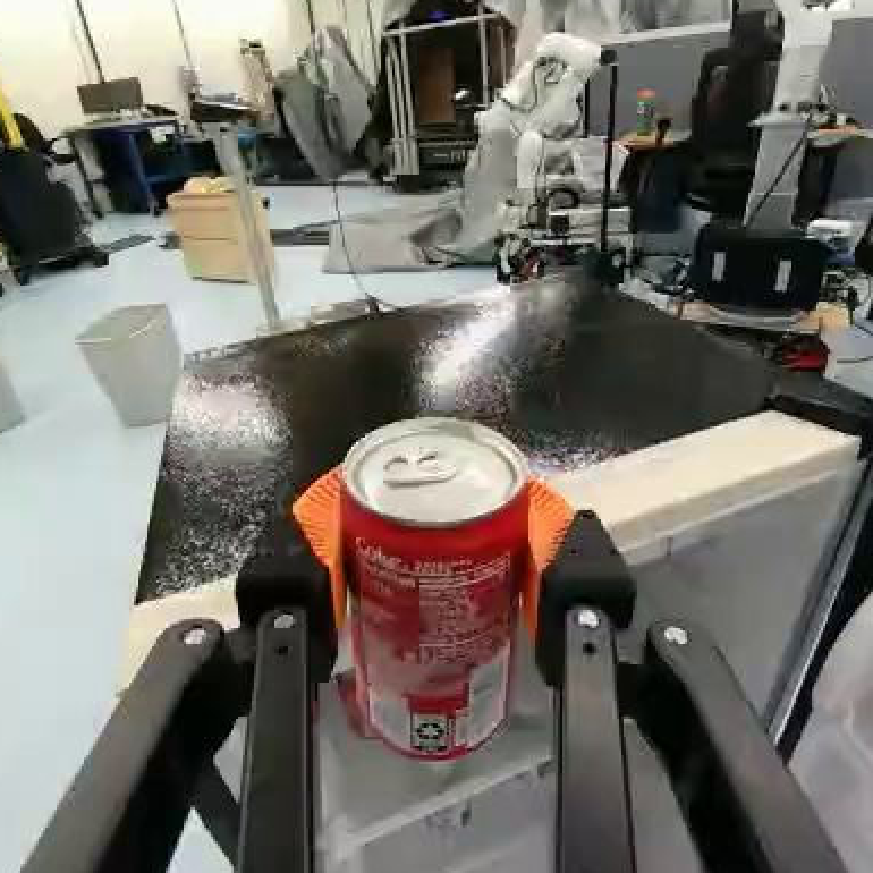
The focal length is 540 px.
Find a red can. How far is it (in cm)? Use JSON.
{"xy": [422, 647], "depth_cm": 16.2}
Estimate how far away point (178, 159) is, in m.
6.18
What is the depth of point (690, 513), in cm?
31.2
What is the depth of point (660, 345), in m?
0.48
